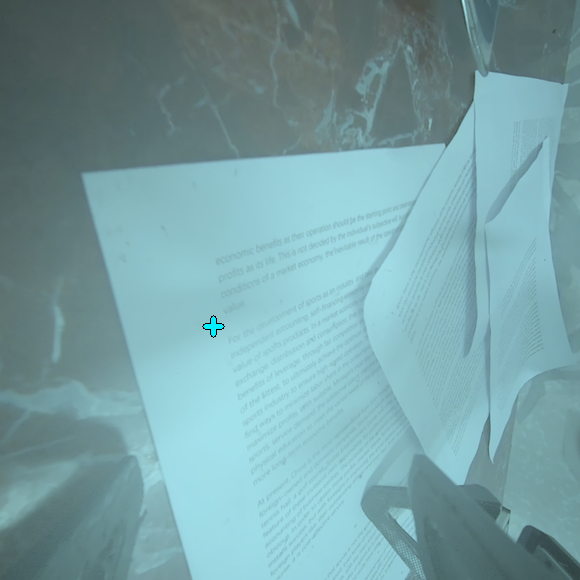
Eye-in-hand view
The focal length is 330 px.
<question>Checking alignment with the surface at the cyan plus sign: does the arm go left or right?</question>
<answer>Easy: left.</answer>
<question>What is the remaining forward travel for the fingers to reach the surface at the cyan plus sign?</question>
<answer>Looks like 3.3cm.</answer>
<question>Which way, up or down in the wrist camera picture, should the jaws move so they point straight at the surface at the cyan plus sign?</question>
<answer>I'd say up.</answer>
